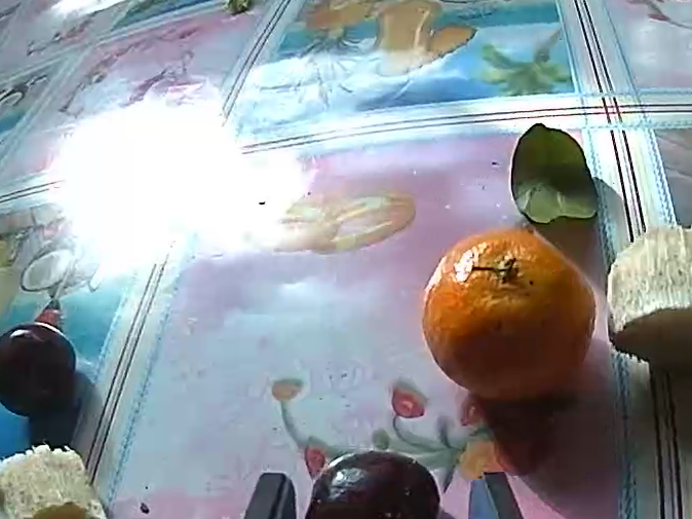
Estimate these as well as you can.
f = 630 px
<question>Which direction, right or left, must x grow across the image so that the banana chunk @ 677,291 gets a smaller x than the orange @ 505,304?
a. right
b. left</question>
<answer>b</answer>
<question>Which is horizontally closer to the left edge of the image, the orange @ 505,304 or the banana chunk?
a. the banana chunk
b. the orange</question>
<answer>b</answer>
